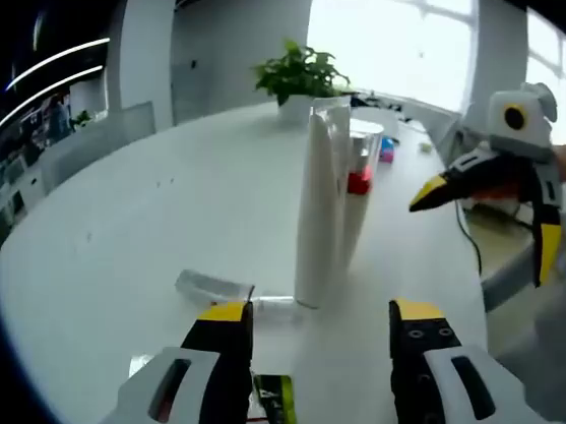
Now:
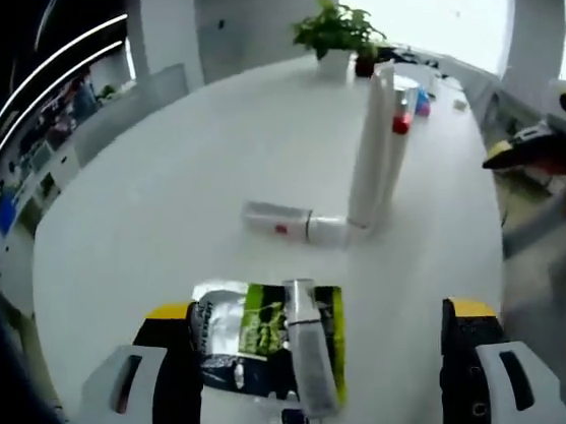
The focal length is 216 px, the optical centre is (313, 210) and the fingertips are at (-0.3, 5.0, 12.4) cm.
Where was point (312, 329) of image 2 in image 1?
out of view
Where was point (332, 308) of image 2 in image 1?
[281, 398]
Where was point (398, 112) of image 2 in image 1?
[357, 164]
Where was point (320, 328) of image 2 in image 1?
out of view
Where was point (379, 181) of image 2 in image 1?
[332, 249]
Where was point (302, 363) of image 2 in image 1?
out of view
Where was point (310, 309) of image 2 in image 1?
[254, 405]
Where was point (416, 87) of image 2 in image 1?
[379, 133]
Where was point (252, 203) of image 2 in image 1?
[189, 275]
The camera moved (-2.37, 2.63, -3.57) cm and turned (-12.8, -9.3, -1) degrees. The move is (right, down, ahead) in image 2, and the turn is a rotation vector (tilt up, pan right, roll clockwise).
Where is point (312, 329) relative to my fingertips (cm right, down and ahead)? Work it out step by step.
In image 1: out of view, so can't triangulate
Depth by eye ≈ 15.1 cm
Right of the camera ≈ -0.1 cm
Down from the camera ≈ 9.3 cm
Offset = (right, down, depth) - fingertips = (-0.1, 9.3, 15.1) - (-0.3, 5.0, 12.4) = (0.2, 4.3, 2.7) cm
Is that point where the fingertips would close? no
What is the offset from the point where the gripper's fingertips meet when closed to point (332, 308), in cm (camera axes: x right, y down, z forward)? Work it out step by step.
In image 1: (281, 398)
Lens distortion: too large to triangulate
Depth by eye ≈ 19.1 cm
Right of the camera ≈ 1.8 cm
Down from the camera ≈ 9.3 cm
Offset = (right, down, depth) - fingertips = (1.8, 9.3, 19.1) - (-0.3, 5.0, 12.4) = (2.1, 4.3, 6.7) cm
Is that point where the fingertips would close? no
